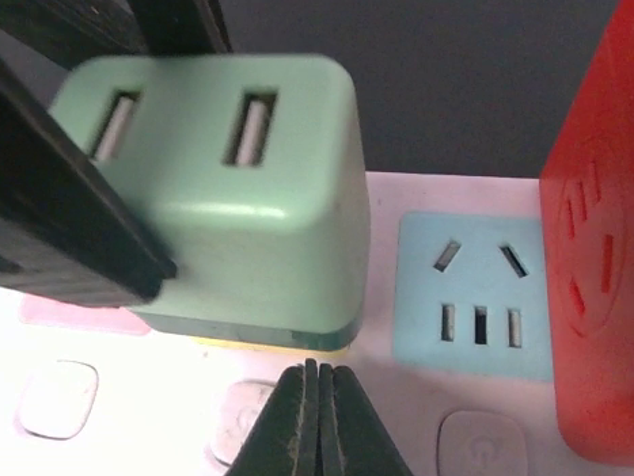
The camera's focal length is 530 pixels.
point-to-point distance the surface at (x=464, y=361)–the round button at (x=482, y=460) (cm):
1.7
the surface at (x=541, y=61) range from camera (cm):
16.9
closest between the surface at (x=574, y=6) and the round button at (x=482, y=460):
round button at (x=482, y=460)
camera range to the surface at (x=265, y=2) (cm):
20.0
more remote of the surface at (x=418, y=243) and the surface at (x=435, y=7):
surface at (x=435, y=7)
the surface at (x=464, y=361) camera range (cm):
10.2
